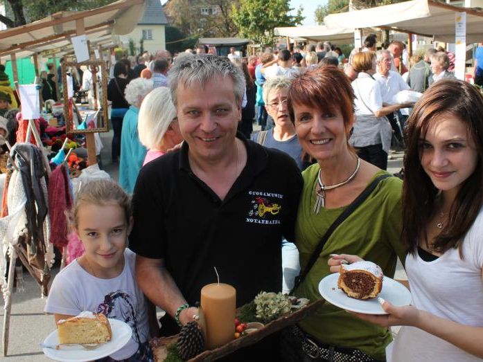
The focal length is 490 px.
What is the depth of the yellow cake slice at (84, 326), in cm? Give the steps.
Edge pixels: (57, 330), (110, 326)
Actual span ≈ 19.7 cm
Span in the image = √((110 − 57)² + (330 − 326)²) = 53 px
Distance = focal length × actual span / span in the image = 490 × 19.7 / 53 = 182.1 cm
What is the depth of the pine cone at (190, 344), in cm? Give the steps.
Edge pixels: (190, 321), (190, 359)
Actual span ≈ 12.7 cm
Span in the image = 359 − 321 = 38 px
Distance = focal length × actual span / span in the image = 490 × 12.7 / 38 = 163.8 cm
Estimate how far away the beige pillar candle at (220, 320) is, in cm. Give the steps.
Edge pixels: (217, 283), (217, 347)
Actual span ≈ 22.9 cm
Span in the image = 347 − 283 = 64 px
Distance = focal length × actual span / span in the image = 490 × 22.9 / 64 = 175.3 cm
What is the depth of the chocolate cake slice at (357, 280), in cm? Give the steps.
Edge pixels: (337, 280), (382, 280)
Actual span ≈ 16.3 cm
Span in the image = 382 − 337 = 45 px
Distance = focal length × actual span / span in the image = 490 × 16.3 / 45 = 177.5 cm
